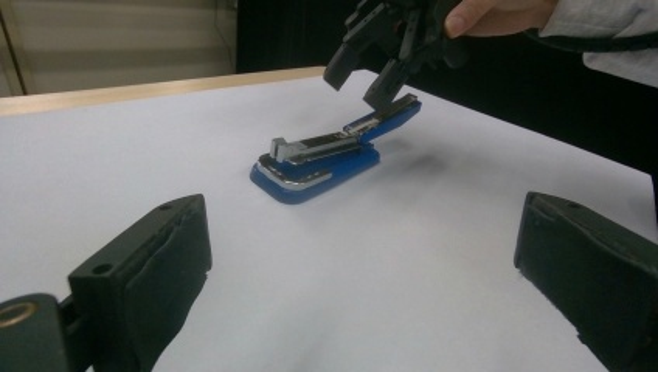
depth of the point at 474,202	324 mm
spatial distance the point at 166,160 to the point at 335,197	149 mm
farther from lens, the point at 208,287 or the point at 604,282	the point at 208,287
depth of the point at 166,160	289 mm
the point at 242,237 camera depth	228 mm
